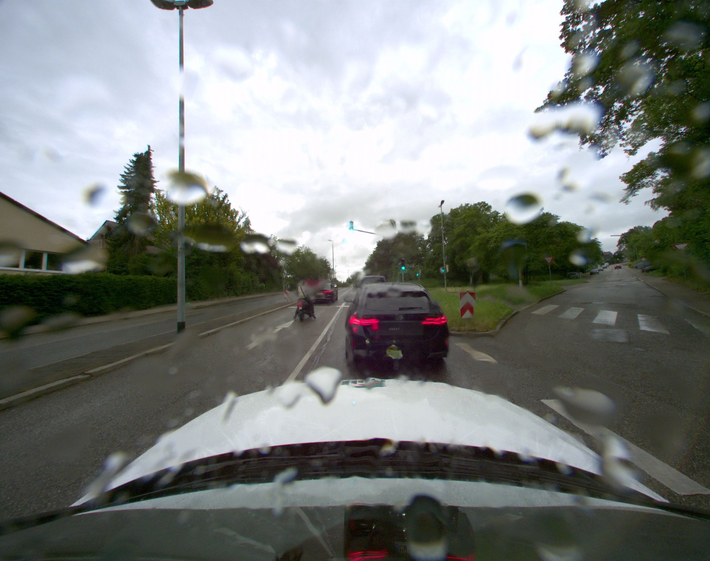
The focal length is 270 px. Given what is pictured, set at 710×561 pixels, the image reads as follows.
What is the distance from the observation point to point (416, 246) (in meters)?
58.6

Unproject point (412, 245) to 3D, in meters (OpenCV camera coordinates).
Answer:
(11.73, -7.33, 58.86)

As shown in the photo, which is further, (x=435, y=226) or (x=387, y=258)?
(x=387, y=258)

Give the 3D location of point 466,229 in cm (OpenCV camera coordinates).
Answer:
(1670, -767, 4166)

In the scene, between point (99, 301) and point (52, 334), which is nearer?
point (52, 334)

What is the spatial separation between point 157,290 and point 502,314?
70.9ft

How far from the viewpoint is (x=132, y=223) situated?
2520 cm

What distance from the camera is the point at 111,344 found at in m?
7.28

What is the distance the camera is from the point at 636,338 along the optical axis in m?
6.05

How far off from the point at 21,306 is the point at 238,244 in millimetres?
19273

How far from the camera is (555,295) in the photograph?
1759cm

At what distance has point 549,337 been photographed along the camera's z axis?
21.4 ft

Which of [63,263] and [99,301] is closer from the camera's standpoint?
[99,301]

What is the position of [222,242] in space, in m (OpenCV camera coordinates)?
(-14.21, -3.68, 27.35)

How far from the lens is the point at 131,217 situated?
2423 cm

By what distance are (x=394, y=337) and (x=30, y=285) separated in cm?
1662

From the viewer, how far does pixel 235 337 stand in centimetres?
769

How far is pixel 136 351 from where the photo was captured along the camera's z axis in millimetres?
5865

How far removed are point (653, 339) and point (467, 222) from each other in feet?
126

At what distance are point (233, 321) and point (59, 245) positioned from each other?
20.5m

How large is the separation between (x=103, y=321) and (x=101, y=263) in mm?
21385

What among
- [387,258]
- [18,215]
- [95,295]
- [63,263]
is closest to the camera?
[95,295]

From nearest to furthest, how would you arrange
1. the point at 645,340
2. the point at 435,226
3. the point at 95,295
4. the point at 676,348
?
the point at 676,348
the point at 645,340
the point at 95,295
the point at 435,226
